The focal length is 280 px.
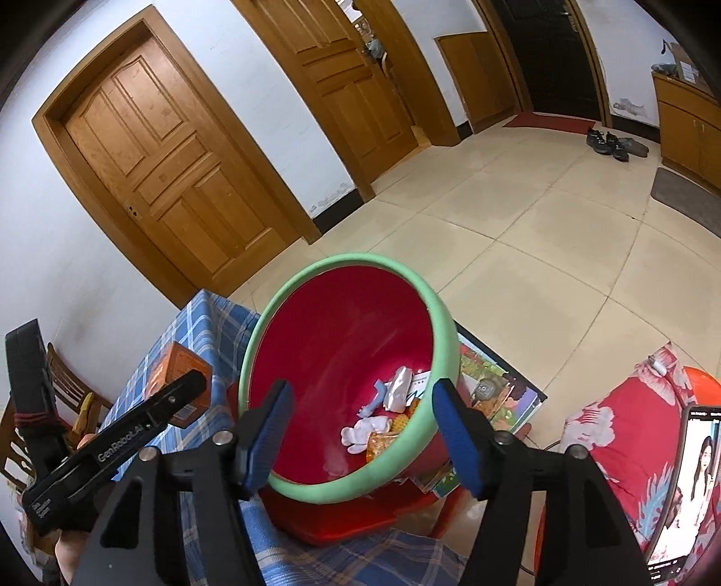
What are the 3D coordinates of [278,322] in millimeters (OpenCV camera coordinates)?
(-102, 11, 332)

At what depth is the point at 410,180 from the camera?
1.625m

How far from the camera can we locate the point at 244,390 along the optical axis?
0.955 feet

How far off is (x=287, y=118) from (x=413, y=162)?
3.271 ft

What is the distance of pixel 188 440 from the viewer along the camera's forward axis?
22.2 cm

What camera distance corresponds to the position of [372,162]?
1835mm

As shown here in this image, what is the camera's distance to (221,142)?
4.146 ft

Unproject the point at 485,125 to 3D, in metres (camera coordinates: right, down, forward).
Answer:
(1.052, -1.584, 1.765)

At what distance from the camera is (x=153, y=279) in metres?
1.270

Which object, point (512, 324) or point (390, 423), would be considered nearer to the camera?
point (390, 423)

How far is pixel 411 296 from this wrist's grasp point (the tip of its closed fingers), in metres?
0.184

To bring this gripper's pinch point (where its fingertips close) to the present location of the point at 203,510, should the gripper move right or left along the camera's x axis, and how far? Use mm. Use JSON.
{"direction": "left", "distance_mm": 41}

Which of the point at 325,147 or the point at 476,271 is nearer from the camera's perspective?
the point at 476,271

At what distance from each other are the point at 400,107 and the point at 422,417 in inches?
96.38

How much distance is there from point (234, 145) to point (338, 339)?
1.574 meters

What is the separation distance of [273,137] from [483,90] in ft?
5.767

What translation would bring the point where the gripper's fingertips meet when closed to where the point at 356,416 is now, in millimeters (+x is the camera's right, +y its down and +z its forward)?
(-9, 133, 308)

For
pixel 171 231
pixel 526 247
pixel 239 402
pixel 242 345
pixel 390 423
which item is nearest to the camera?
pixel 239 402

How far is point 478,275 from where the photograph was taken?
2.971 ft

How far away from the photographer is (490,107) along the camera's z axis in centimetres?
167.8

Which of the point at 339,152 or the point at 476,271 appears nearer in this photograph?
the point at 476,271

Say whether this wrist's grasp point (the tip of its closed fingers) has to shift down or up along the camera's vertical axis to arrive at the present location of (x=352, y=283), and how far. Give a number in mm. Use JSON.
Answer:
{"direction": "up", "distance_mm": 71}

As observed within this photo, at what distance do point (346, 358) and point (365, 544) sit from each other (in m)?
0.267

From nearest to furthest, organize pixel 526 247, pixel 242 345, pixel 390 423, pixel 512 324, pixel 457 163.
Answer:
pixel 390 423, pixel 242 345, pixel 512 324, pixel 526 247, pixel 457 163

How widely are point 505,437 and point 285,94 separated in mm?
1686

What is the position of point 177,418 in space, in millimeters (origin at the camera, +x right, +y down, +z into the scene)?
(-146, 83, 173)

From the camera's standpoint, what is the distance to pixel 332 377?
414 mm
